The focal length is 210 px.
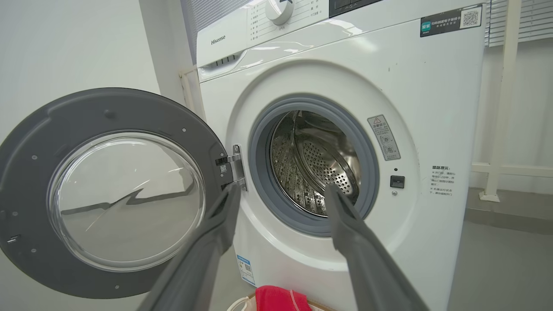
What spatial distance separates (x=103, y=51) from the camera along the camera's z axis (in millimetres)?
1364

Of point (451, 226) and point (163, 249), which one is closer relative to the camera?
point (451, 226)

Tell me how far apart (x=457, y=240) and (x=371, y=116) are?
0.771 ft

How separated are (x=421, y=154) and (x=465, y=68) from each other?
12.1 cm

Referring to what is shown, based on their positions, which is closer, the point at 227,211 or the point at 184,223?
the point at 227,211

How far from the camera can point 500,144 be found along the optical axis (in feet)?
2.932

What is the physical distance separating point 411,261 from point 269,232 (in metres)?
0.354

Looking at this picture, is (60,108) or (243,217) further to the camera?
(243,217)

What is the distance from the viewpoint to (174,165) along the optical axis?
0.480 m

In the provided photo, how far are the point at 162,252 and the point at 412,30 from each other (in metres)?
0.624

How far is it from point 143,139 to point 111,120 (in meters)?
0.064

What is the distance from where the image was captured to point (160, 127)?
0.462 meters

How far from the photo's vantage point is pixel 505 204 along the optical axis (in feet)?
2.984

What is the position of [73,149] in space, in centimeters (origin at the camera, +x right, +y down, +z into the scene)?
(-37.0, -4.5, 38.2)

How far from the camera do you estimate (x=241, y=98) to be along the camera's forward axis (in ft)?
1.688

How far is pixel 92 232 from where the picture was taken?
40.9 cm

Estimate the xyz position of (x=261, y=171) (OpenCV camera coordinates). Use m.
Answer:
(-0.038, -0.007, 0.590)

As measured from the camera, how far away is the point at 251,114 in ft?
1.716

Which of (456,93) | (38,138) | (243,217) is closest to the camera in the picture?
(456,93)

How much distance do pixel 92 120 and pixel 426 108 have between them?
0.566 metres

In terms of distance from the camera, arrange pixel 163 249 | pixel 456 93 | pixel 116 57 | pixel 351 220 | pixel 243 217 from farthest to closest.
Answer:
pixel 116 57 → pixel 243 217 → pixel 163 249 → pixel 456 93 → pixel 351 220

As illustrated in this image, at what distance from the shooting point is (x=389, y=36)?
296 mm

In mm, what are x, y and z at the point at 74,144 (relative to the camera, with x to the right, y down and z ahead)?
(-368, -53, 382)
